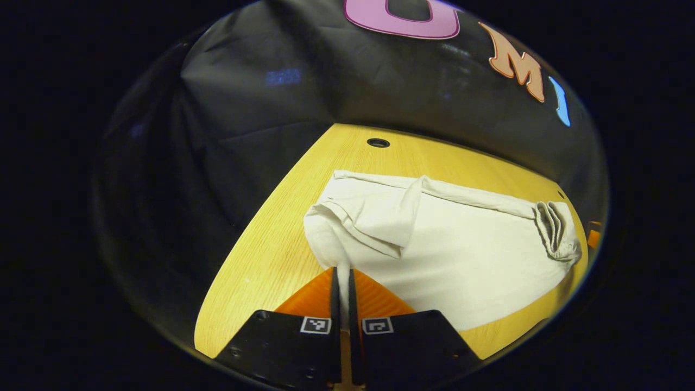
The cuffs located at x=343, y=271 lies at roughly 0.13 m from the camera.
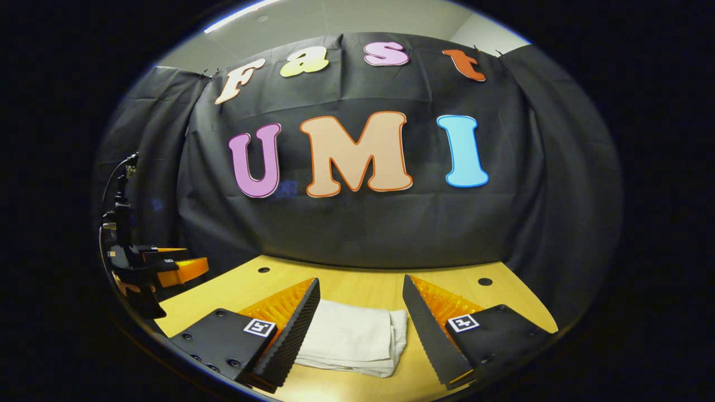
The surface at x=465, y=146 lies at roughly 0.55 m from the camera.
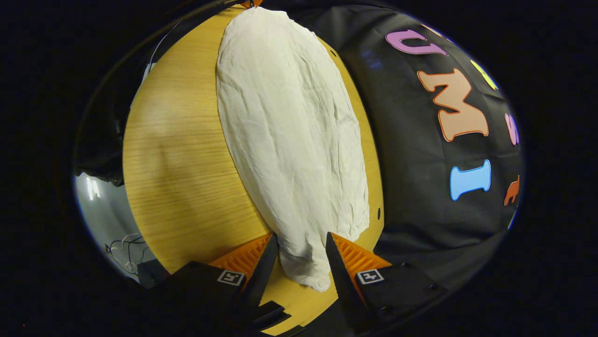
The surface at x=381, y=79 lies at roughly 0.52 m from the camera.
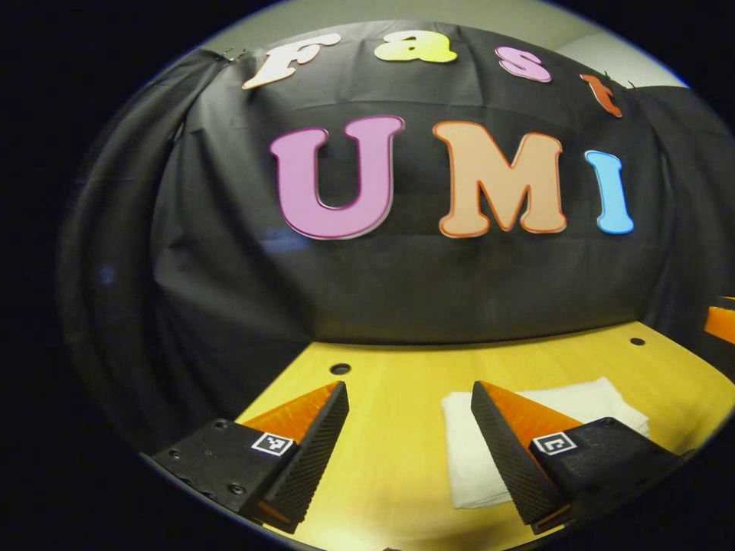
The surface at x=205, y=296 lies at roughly 0.58 m from the camera.
